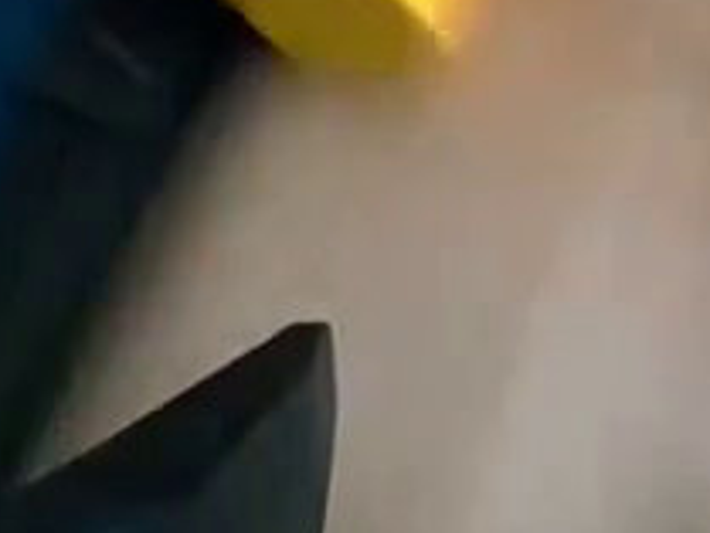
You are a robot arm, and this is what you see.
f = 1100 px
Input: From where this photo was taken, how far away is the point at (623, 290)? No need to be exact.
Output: 14 cm
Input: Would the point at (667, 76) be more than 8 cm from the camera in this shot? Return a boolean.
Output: True
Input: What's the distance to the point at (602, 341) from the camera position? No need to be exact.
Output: 14 cm
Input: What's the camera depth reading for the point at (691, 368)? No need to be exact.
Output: 14 cm
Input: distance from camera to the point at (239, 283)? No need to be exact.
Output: 15 cm
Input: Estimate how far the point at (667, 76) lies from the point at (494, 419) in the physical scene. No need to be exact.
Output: 6 cm
